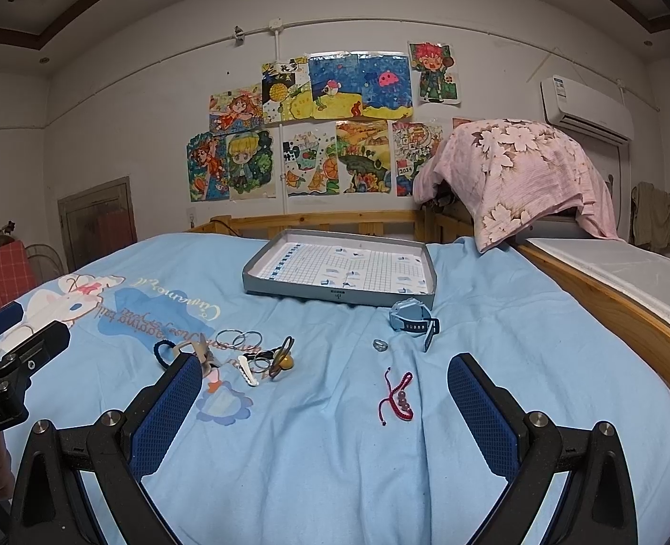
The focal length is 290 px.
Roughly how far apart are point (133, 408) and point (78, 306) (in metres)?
0.469

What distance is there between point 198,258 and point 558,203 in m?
0.890

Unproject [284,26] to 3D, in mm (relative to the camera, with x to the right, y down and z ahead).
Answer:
(-248, -1298, 1125)

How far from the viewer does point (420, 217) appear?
1.353 m

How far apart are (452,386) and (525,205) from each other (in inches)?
25.63

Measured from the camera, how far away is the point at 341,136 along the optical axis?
1313 mm

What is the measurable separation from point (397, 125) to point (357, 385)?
131.8 cm

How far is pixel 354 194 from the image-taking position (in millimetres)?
1399

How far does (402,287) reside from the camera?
0.549m

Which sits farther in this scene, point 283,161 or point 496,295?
point 283,161

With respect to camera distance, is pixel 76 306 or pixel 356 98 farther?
pixel 356 98

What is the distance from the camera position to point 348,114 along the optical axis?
50.22 inches

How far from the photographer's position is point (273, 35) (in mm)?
1148

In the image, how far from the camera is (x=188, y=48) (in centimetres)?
116.9

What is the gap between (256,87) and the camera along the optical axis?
1.250 metres

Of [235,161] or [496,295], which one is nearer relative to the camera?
[496,295]

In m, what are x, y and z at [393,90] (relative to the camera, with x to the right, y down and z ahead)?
(0.296, -0.887, 1.220)
